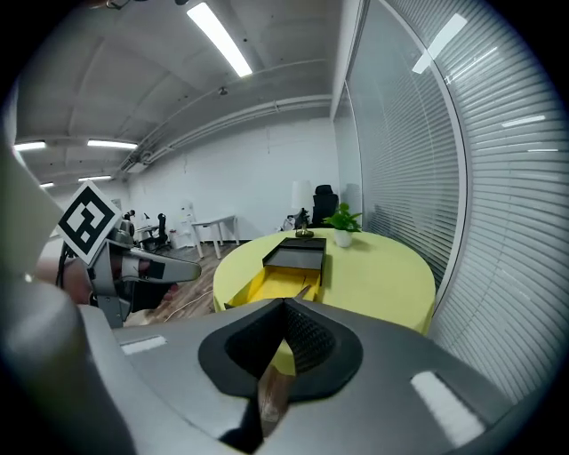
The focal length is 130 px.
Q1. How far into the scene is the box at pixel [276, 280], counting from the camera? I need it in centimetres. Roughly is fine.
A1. 45 cm

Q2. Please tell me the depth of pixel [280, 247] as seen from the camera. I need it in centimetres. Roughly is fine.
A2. 58 cm

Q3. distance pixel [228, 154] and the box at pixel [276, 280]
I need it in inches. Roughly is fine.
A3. 130 in

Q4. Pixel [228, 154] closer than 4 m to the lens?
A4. yes

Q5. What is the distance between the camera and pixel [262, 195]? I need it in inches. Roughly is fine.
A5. 113 in

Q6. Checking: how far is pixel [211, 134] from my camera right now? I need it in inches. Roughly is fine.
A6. 108 in

